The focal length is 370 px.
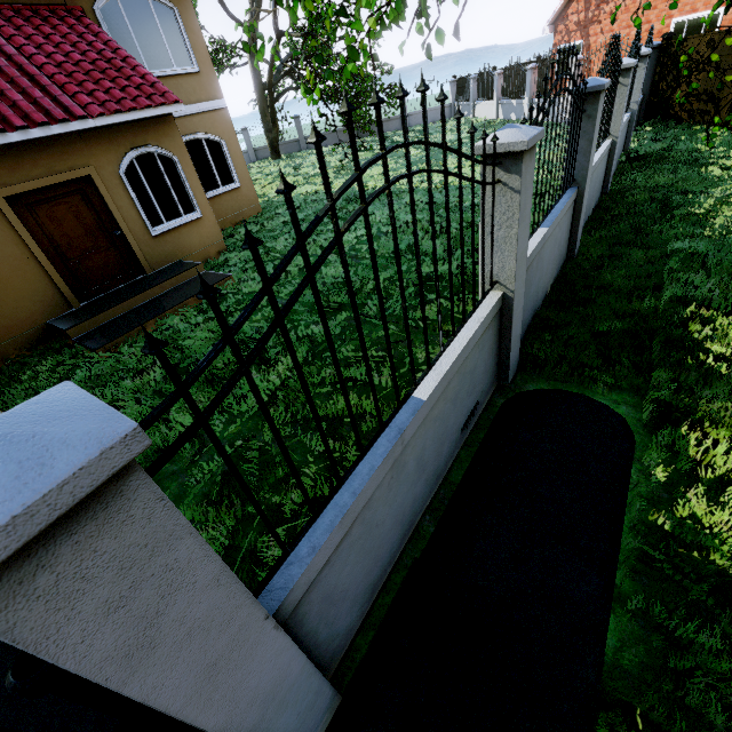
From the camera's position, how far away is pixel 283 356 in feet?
16.9

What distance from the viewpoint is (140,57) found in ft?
30.2

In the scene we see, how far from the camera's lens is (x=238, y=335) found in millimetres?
6180

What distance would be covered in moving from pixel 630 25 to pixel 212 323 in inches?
831

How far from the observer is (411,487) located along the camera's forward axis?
282 centimetres

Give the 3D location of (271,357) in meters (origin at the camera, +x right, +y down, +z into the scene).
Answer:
(-1.35, -0.12, 5.25)

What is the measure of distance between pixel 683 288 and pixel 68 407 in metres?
7.10

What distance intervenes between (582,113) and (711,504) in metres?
5.28

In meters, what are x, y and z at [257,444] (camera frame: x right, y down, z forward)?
(-1.20, 0.87, 4.08)

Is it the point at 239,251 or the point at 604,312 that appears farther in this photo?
the point at 239,251

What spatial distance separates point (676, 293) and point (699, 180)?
583cm

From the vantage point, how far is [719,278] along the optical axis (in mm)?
4852

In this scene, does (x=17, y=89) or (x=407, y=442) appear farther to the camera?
(x=17, y=89)

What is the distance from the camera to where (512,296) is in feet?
11.9

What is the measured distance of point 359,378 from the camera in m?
4.48

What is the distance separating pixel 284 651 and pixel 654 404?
3.84 meters

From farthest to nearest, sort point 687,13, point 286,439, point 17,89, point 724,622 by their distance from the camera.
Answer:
1. point 687,13
2. point 17,89
3. point 286,439
4. point 724,622

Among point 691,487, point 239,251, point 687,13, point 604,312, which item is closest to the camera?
point 691,487

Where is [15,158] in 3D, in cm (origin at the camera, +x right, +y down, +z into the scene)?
(-607, -359, 634)

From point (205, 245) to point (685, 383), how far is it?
9.91m

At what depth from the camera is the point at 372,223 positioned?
9555 mm

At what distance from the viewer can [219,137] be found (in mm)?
11188
